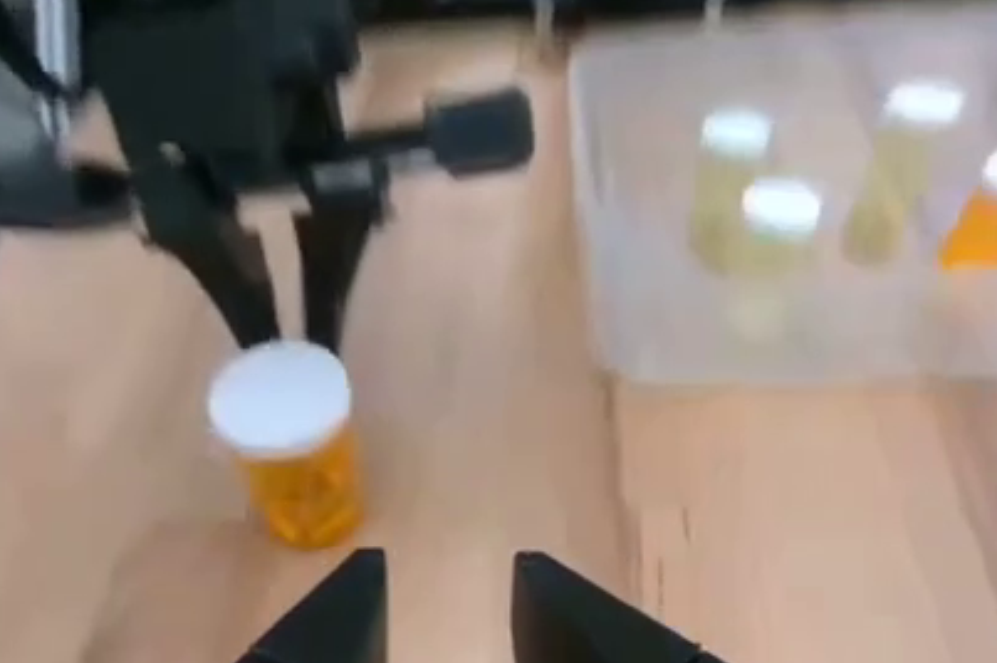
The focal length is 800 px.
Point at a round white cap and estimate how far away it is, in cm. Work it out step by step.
Pixel: (738, 129)
Opposite edges: (701, 133), (770, 133)
Apparent size = 770 - 701 = 69 px
Actual size: about 2.6 cm
Distance = focal length * actual size / apparent size = 800 * 2.6 / 69 = 30.1 cm
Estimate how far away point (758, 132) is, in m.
0.309
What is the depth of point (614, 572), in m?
0.272
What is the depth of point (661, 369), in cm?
31.4
